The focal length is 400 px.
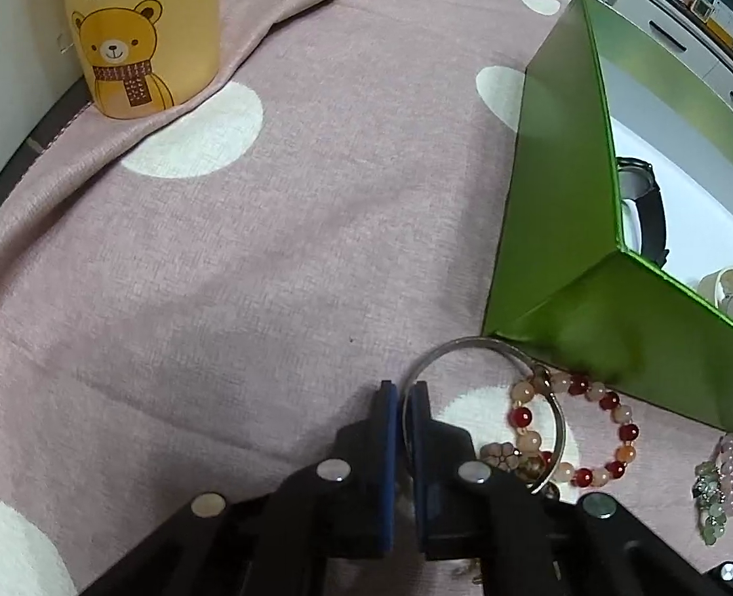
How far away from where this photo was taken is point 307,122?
0.166 m

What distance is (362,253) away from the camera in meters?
0.148

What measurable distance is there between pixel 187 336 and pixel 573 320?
0.123m

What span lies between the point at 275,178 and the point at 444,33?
168 millimetres

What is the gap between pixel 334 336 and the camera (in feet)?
0.442

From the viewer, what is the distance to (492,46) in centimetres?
22.9

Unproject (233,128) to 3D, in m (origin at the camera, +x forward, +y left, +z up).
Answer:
(0.156, 0.058, 0.072)

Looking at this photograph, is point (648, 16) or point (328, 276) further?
point (648, 16)

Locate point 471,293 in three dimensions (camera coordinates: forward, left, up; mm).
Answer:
(152, -40, 2)

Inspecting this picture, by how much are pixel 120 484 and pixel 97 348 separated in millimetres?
45

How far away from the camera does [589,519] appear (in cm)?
5.7

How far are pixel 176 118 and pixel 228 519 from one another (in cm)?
16.0

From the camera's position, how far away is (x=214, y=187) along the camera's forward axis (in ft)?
0.473

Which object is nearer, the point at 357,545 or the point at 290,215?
the point at 357,545

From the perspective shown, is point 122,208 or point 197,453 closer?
point 197,453

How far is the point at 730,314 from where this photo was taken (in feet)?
0.572

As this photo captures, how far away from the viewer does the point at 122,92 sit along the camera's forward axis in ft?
0.440

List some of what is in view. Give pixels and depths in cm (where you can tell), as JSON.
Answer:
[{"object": "dark watch", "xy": [643, 202], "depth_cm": 17.6}, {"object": "green box", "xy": [565, 188], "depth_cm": 11.7}, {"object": "pink polka-dot cloth", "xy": [204, 267], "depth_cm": 13.2}, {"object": "silver bangle", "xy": [488, 342]}]
